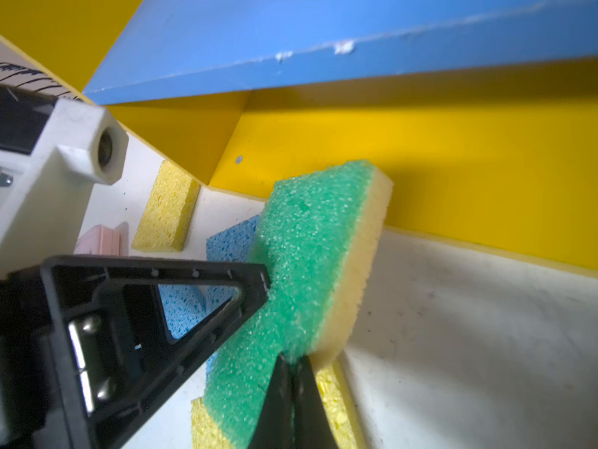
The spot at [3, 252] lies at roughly 9 cm from the camera.
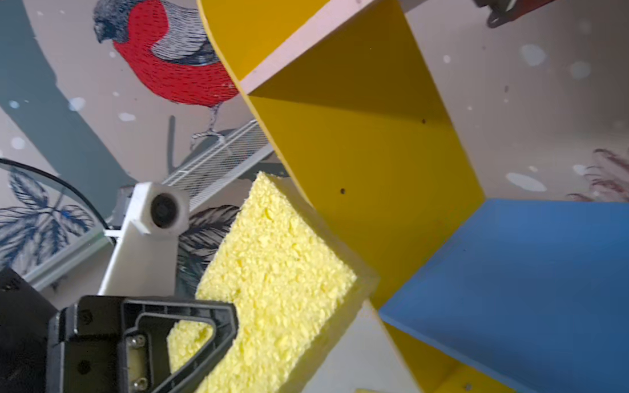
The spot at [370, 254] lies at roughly 42 cm from the camera.
